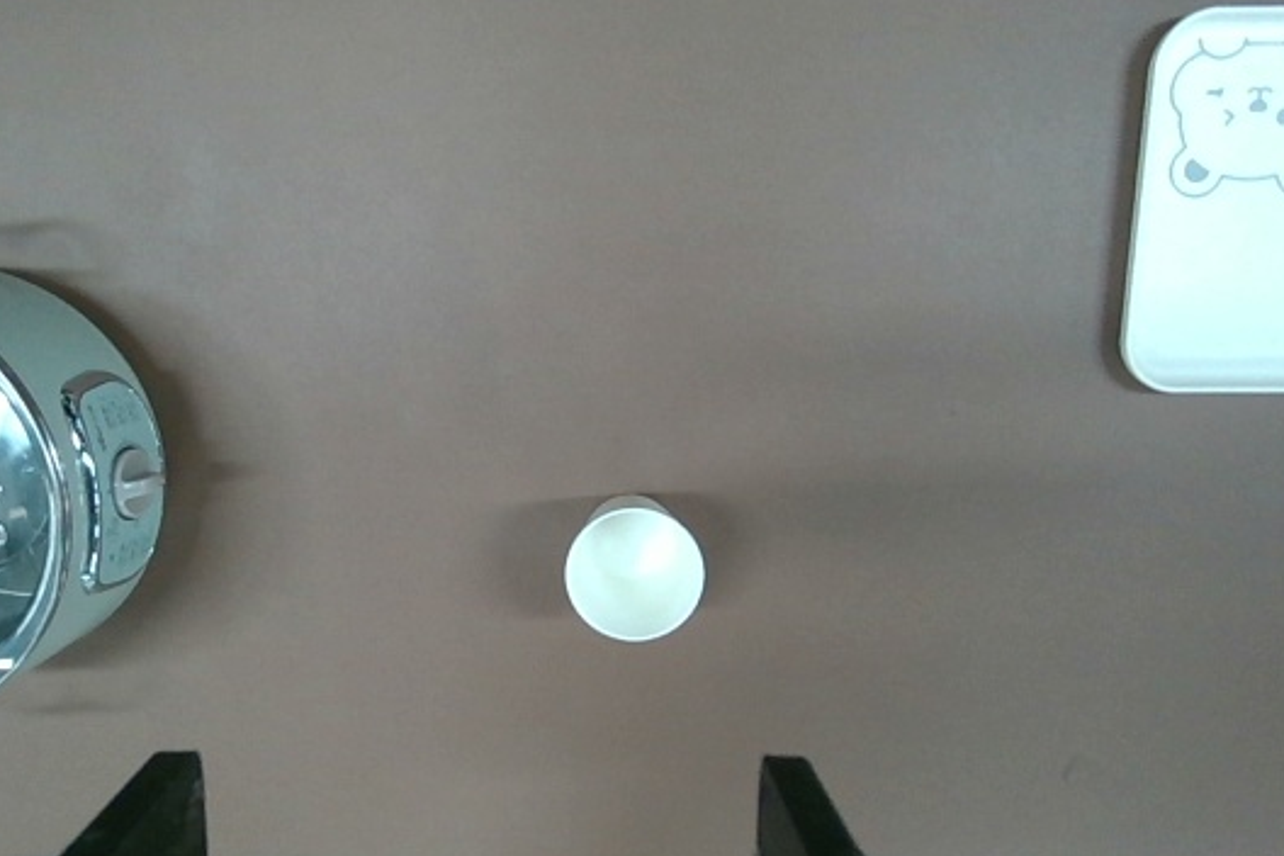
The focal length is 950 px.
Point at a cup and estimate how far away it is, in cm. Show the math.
Location: (633, 567)
Edge pixels: (586, 526), (682, 623)
Apparent size = sqrt((682 - 586)^2 + (623 - 526)^2) = 136 px
Actual size ≈ 7.4 cm
Distance from the camera = focal length * actual size / apparent size = 950 * 7.4 / 136 = 51.7 cm
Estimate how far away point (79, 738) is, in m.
0.643
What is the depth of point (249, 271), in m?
0.586
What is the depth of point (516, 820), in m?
0.644
